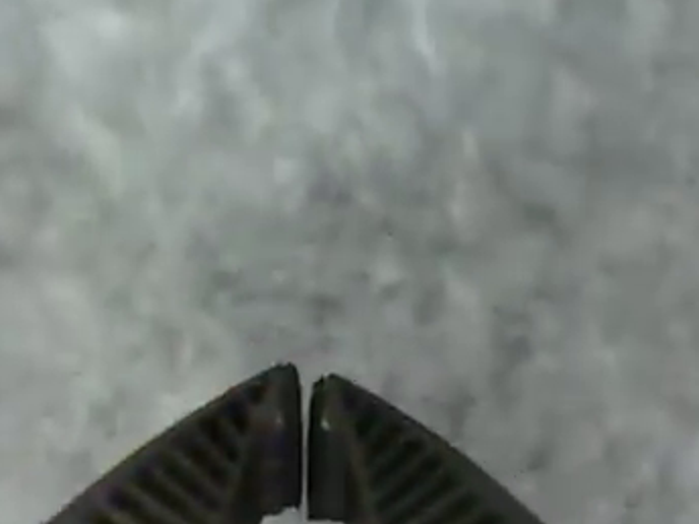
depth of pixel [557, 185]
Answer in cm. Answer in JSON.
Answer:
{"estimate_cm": 13.7}
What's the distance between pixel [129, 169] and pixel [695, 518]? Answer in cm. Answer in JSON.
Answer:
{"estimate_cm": 10.2}
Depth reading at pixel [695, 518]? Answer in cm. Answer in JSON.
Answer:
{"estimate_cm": 14.6}
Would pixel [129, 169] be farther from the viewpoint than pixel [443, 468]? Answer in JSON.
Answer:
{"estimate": true}
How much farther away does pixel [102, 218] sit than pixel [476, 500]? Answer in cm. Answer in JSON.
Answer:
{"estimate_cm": 2.8}
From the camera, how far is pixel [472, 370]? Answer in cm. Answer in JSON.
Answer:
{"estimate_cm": 13.8}
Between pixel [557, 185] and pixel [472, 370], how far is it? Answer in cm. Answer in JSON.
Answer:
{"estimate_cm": 3.0}
